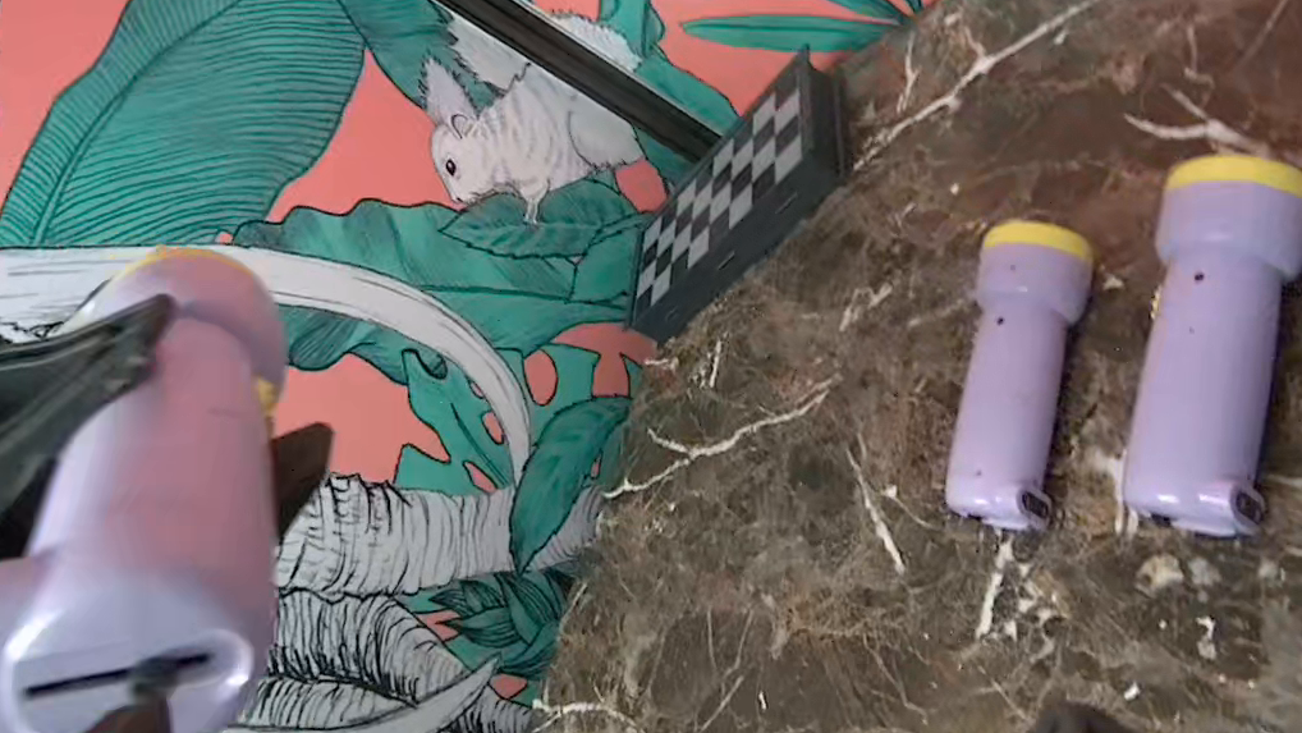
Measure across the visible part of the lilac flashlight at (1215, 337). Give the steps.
True size ≈ 12.2 cm
Opposite edges: (1182, 526), (1248, 156)
Size in the image = √((1248 − 1182)² + (526 − 156)²) = 376 px
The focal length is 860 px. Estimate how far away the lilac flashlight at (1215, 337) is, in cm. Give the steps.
Depth = focal length × true size / size in the image = 860 × 12.2 / 376 = 27.9 cm
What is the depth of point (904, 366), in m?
0.476
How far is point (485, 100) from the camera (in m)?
0.841
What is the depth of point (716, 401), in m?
0.640
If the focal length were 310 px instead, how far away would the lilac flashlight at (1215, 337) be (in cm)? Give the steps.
Depth = focal length × true size / size in the image = 310 × 12.2 / 376 = 10.1 cm
